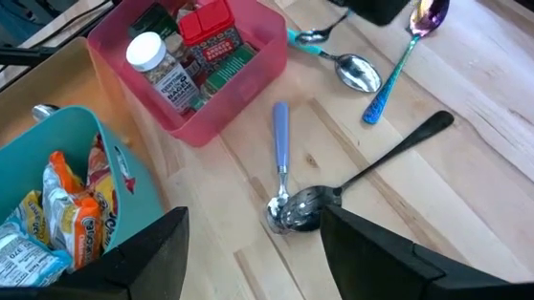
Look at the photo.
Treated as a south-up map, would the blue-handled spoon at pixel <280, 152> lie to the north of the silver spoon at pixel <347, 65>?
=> yes
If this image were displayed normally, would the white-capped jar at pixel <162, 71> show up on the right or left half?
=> left
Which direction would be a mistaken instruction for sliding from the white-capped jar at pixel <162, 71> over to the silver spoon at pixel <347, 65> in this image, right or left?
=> left
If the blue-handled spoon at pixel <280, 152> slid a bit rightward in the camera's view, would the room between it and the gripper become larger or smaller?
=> larger
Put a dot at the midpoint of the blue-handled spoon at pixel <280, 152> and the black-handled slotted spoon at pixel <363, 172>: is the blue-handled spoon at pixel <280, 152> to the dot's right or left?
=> left
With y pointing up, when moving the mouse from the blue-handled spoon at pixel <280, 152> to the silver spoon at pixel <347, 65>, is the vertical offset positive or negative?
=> positive
